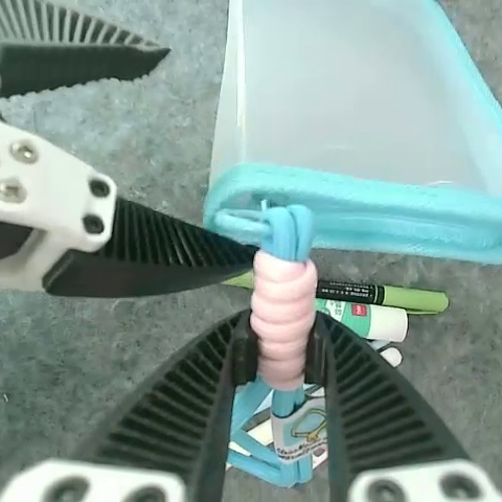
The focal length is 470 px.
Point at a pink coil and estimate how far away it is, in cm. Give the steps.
Location: (283, 295)
Edges: (250, 319), (312, 323)
Size in the image = √((312 - 250)² + (323 - 319)²) = 62 px
Actual size ≈ 1.7 cm
Distance = focal length · actual size / size in the image = 470 · 1.7 / 62 = 12.9 cm
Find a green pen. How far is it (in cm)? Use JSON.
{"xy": [418, 302], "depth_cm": 28.8}
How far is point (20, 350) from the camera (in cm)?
27.0
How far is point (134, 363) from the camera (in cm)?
27.6
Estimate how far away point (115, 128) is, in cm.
28.6
